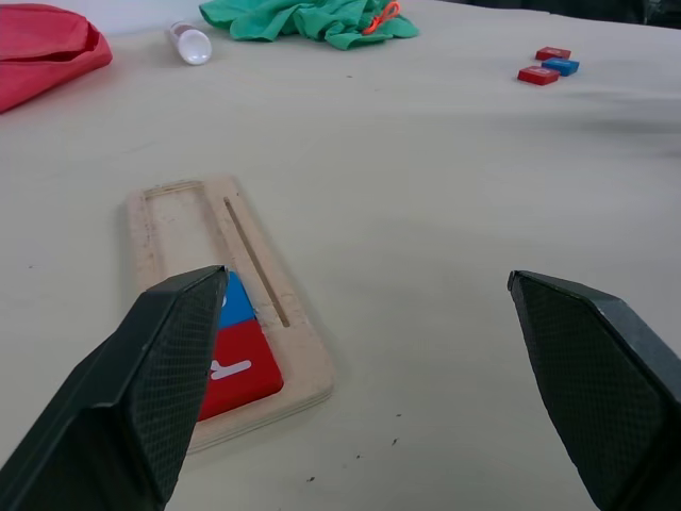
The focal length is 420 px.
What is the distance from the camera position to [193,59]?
425 millimetres

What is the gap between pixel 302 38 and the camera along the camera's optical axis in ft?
1.575

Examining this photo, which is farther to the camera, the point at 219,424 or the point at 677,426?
the point at 219,424

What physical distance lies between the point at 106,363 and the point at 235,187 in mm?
174

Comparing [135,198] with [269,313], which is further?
[135,198]

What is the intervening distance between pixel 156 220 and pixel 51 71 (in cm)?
28.2

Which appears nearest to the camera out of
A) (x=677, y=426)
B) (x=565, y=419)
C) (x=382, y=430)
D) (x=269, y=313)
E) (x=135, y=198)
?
(x=677, y=426)

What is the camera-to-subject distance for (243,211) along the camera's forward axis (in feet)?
0.688

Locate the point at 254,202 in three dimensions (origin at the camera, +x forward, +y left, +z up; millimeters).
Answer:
(215, 43, 28)

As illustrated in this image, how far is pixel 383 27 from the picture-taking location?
18.52 inches

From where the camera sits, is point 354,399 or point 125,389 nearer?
point 125,389

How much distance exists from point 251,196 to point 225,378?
0.367 feet

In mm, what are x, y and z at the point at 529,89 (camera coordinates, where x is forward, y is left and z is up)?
(346, -159, 141)

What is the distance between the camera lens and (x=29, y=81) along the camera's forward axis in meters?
0.356

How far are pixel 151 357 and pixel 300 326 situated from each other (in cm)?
9.1

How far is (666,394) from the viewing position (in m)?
0.057

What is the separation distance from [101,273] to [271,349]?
0.091 meters

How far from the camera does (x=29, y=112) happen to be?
0.340 m

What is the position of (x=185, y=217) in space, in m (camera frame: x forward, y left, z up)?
(0.207, 0.076, 0.020)

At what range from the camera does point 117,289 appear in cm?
17.3

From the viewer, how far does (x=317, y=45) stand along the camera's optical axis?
1.496ft

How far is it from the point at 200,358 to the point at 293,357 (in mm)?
62

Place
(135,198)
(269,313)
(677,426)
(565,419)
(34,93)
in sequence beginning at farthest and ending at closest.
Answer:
(34,93) > (135,198) > (269,313) > (565,419) > (677,426)
